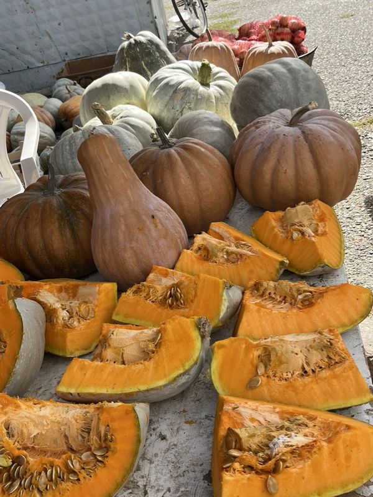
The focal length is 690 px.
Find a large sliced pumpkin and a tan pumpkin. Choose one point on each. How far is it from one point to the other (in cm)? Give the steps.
Large sliced pumpkin: at (290, 371), depth ≈ 110.3 cm
Tan pumpkin: at (296, 158), depth ≈ 151.3 cm
Difference in the image plane ≈ 40.2 cm
Depth difference = 151.3 − 110.3 = 41.0 cm
Total distance = √(difference in the image plane² + depth difference²) = √(40.2² + 41.0²) = 57.4 cm
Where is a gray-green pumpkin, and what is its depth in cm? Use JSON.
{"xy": [275, 89], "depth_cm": 186.1}
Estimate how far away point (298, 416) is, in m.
1.035
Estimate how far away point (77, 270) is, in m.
1.513
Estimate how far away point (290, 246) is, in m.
1.365
